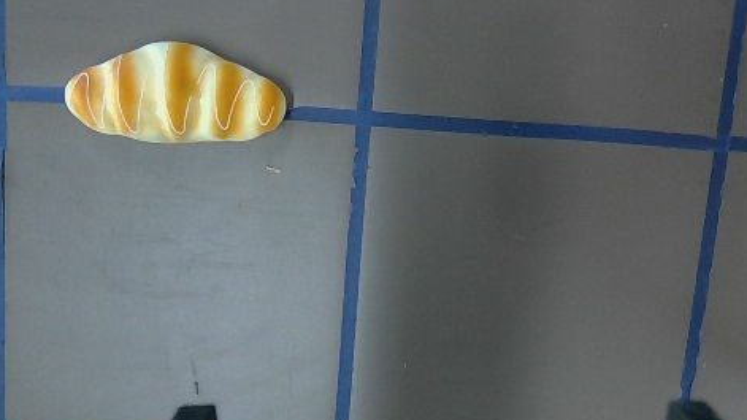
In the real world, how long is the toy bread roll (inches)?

4.8 inches

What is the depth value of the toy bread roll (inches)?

16.0 inches

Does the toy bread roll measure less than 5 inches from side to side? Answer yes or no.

Yes

